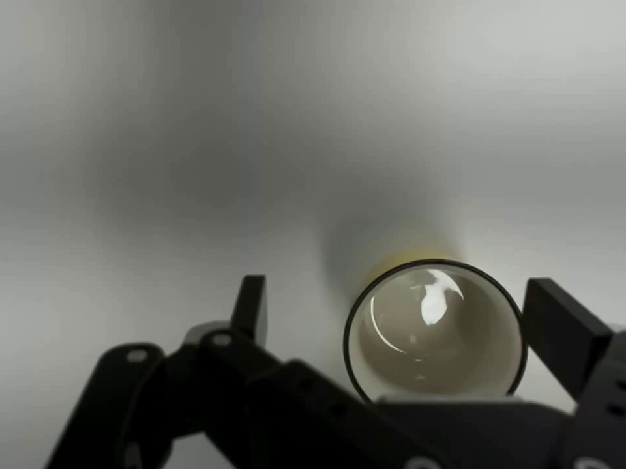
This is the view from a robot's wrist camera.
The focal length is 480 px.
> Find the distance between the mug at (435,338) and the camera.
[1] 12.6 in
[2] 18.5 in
1
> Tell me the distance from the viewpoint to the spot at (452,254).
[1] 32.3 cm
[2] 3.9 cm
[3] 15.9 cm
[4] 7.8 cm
1
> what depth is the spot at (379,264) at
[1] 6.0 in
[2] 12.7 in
2
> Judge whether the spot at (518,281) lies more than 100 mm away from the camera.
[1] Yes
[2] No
1
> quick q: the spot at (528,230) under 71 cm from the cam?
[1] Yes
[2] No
1
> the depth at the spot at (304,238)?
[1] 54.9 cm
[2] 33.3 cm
2
